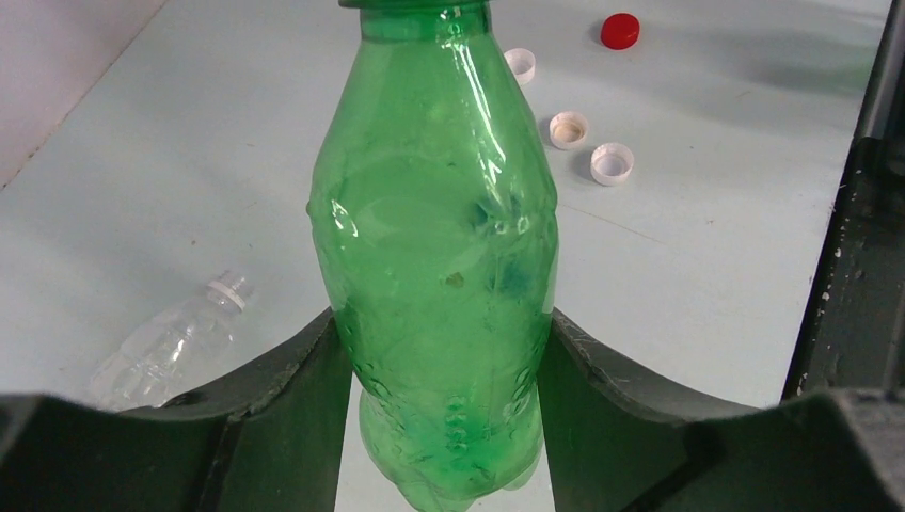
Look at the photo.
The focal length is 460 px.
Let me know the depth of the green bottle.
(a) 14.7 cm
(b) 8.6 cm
(b)
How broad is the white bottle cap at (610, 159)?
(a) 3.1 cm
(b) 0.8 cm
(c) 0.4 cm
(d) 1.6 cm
(a)
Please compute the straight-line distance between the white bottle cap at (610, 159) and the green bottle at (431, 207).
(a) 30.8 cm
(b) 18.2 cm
(a)
